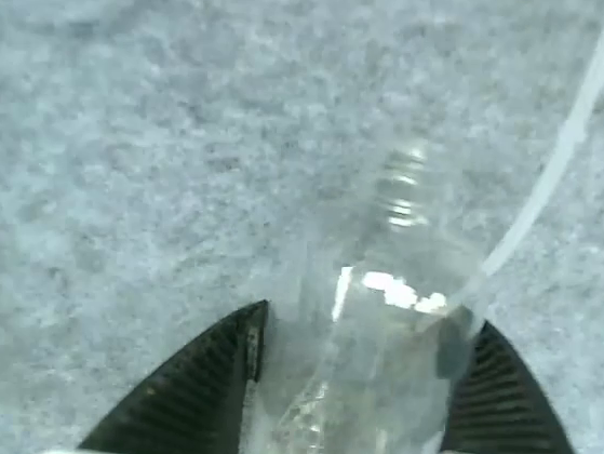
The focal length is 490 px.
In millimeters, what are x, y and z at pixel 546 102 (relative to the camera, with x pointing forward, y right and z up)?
(95, 48, 25)

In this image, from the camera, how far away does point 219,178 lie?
0.344 ft

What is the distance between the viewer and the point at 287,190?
10.5 centimetres

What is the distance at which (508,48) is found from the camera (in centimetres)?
9.1

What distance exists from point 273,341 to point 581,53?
0.089 m

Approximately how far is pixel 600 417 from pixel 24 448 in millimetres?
161

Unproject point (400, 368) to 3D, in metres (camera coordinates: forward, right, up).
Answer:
(0.116, 0.024, -0.034)

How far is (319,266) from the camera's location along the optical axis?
0.360 feet

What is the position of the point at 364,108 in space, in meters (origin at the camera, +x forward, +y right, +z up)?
(0.097, 0.013, 0.024)

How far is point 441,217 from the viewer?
0.344ft

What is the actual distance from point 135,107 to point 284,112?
0.030 metres

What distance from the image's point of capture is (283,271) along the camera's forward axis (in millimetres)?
113

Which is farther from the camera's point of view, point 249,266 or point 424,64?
point 249,266

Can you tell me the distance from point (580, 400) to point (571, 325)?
2.5 cm

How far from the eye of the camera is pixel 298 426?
12.7 centimetres

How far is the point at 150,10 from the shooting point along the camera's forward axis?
92 mm

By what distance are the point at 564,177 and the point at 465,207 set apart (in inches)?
0.83

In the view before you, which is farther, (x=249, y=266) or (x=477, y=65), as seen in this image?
(x=249, y=266)

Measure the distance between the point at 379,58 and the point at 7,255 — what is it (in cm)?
9.4

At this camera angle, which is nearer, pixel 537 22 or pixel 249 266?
pixel 537 22

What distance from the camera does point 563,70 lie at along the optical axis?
0.092 m
